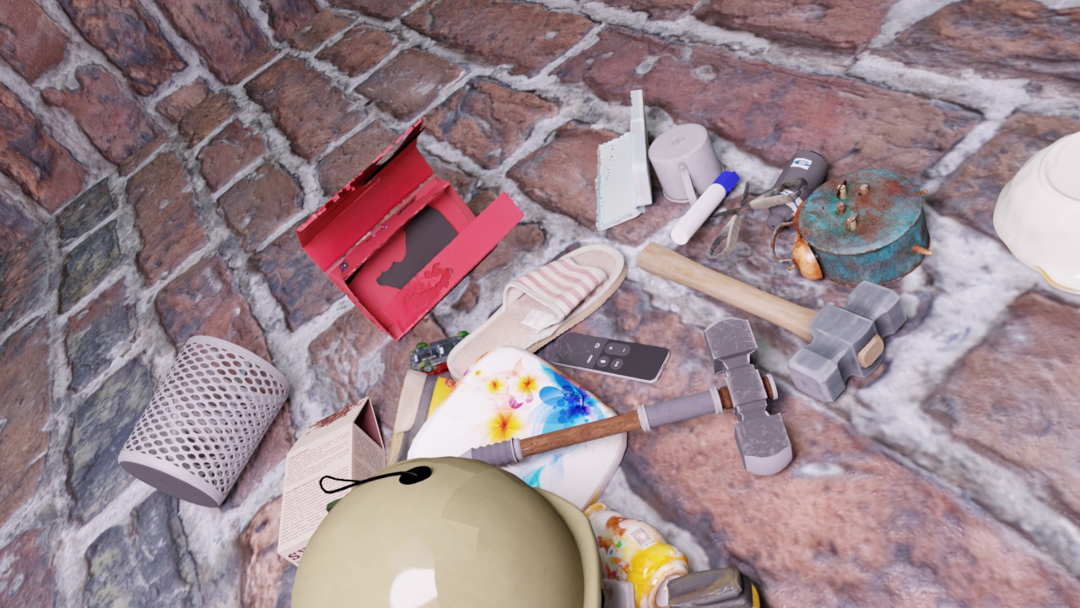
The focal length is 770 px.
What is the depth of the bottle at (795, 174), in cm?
89.8
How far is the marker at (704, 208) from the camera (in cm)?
94.6
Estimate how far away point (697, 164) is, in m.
0.963
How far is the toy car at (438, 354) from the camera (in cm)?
100.0
